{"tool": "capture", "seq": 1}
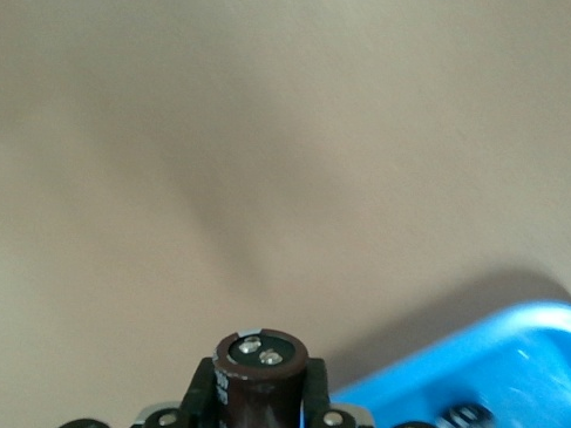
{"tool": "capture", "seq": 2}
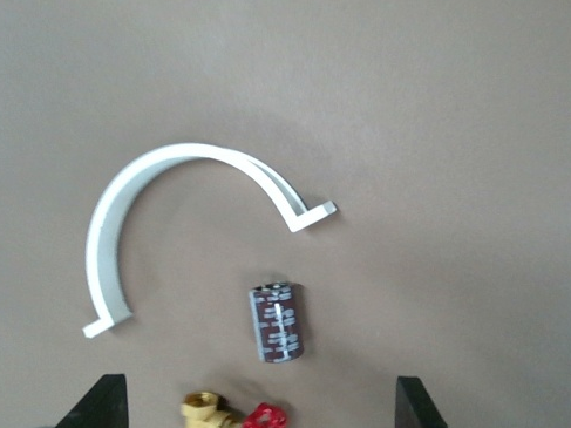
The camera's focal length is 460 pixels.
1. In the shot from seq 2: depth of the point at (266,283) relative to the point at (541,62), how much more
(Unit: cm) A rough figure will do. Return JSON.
{"value_cm": 5}
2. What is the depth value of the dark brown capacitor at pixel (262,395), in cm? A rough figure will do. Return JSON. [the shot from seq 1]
{"value_cm": 13}
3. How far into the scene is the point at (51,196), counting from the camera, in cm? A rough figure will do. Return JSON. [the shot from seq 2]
{"value_cm": 35}
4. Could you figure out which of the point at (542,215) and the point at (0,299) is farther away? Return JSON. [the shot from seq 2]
{"value": "point at (0,299)"}
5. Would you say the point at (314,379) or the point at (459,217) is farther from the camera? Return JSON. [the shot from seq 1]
{"value": "point at (459,217)"}
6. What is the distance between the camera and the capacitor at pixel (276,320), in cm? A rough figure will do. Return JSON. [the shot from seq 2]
{"value_cm": 28}
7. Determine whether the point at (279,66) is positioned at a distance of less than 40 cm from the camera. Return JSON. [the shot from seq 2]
{"value": true}
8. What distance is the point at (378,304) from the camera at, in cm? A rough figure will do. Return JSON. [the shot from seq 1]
{"value_cm": 27}
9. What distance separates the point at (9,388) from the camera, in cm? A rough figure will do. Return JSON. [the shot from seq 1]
{"value_cm": 34}
